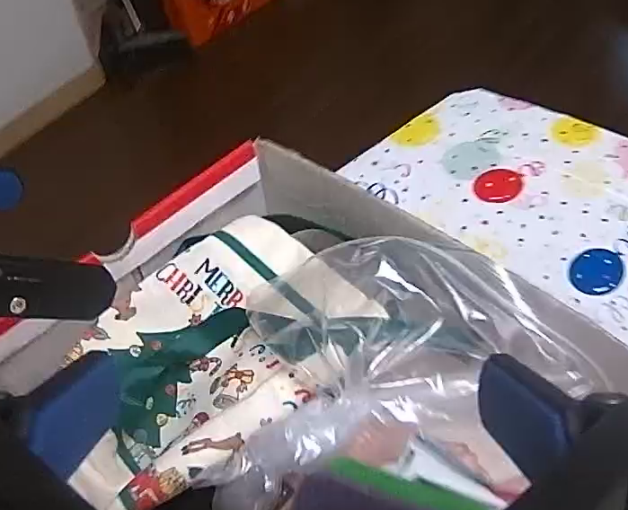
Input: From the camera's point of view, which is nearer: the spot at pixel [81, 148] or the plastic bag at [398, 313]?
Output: The plastic bag at [398, 313]
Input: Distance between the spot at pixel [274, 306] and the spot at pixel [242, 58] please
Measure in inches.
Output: 71.3 in
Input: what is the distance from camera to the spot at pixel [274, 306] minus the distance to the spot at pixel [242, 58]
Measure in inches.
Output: -66.2 in
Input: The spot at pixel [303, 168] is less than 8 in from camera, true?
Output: No
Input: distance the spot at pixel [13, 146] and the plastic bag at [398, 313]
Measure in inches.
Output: 72.5 in
